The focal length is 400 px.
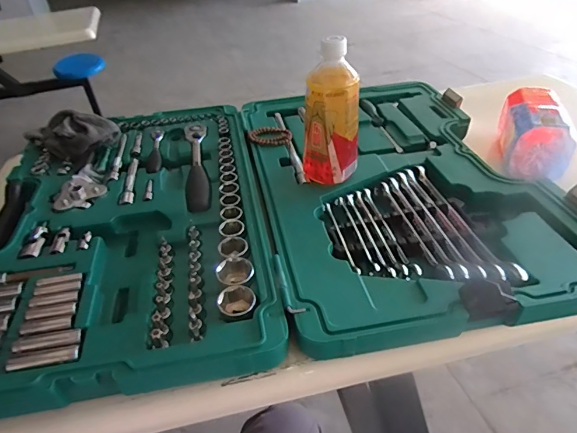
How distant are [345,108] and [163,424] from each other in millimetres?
404

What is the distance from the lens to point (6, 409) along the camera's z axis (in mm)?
343

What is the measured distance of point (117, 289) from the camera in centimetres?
45.3

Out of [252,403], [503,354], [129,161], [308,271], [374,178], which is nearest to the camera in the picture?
[252,403]

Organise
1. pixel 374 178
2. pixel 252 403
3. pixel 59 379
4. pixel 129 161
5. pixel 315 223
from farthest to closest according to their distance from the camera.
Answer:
pixel 129 161 > pixel 374 178 > pixel 315 223 > pixel 252 403 > pixel 59 379

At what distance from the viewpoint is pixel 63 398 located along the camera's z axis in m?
0.354

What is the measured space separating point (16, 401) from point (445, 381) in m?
1.143

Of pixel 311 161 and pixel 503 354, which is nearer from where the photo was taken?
pixel 311 161

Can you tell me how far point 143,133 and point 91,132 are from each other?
92 millimetres

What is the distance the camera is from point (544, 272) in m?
0.428

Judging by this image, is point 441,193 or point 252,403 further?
point 441,193

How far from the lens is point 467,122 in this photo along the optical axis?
0.696 metres

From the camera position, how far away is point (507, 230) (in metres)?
0.483

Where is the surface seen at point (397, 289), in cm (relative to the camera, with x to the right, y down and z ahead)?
(11.3, 7.6, 42.1)

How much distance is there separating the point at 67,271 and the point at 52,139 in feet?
1.030

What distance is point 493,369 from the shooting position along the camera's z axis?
1.206 metres

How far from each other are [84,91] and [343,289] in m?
2.634

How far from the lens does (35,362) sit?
1.180 feet

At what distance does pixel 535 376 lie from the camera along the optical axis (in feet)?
3.898

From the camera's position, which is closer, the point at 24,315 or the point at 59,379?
the point at 59,379

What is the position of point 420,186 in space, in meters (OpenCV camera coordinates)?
(0.184, -0.042, 0.568)

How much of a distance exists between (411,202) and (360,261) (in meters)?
0.129

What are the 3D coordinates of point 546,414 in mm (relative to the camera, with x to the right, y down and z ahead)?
(687, 528, 1088)
